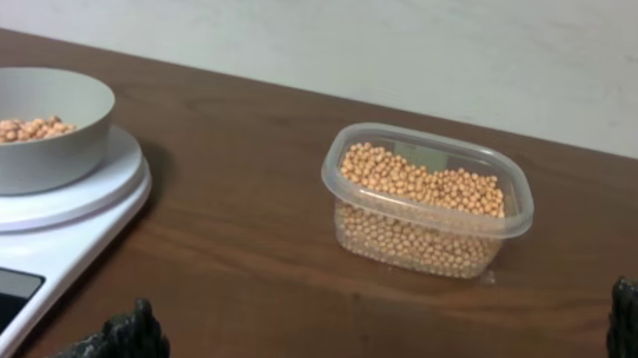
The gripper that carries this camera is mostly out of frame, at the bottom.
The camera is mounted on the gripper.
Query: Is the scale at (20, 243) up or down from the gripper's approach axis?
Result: Down
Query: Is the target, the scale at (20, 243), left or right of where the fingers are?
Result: Left
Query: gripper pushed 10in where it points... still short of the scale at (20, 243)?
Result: No
